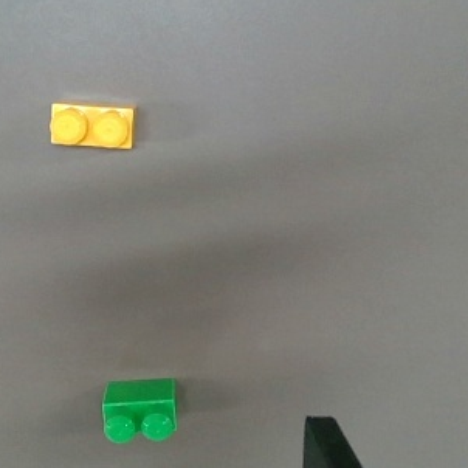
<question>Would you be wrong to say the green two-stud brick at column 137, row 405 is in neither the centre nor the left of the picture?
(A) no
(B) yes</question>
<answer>(B)</answer>
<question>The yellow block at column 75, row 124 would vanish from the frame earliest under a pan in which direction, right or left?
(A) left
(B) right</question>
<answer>(B)</answer>
